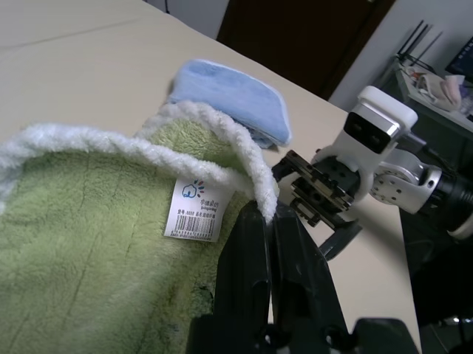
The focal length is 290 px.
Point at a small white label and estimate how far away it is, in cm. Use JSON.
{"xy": [198, 209], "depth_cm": 14.2}
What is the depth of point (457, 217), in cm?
31.4
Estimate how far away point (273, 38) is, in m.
1.895
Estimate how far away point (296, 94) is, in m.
0.581
